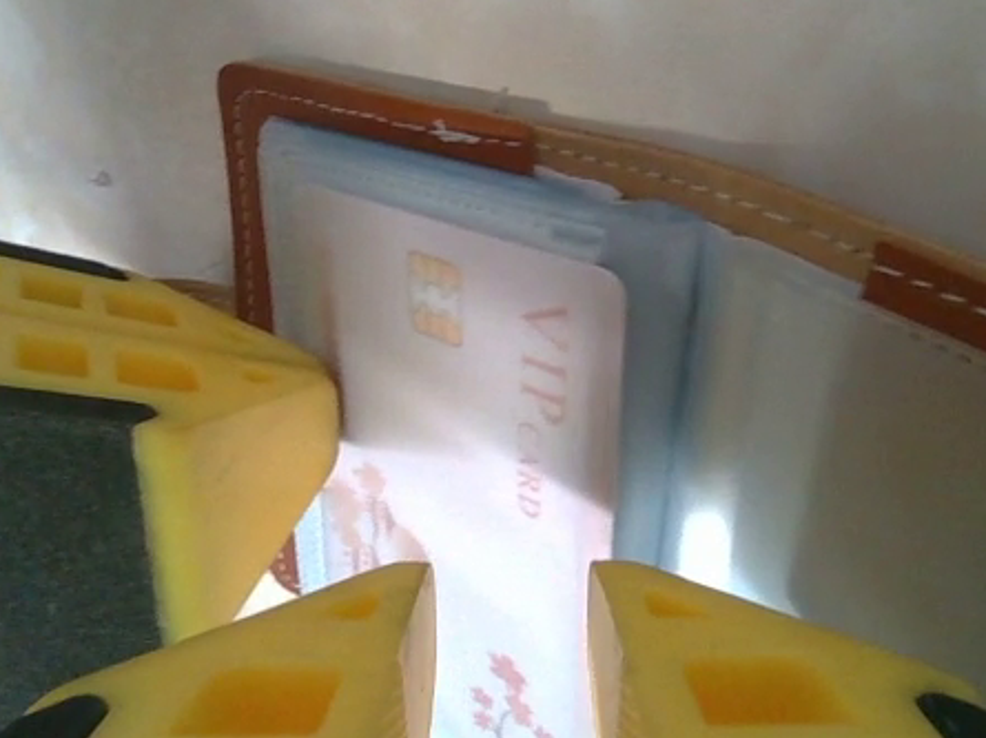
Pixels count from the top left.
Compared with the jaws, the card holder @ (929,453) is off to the right.
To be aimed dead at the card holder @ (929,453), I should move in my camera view up.
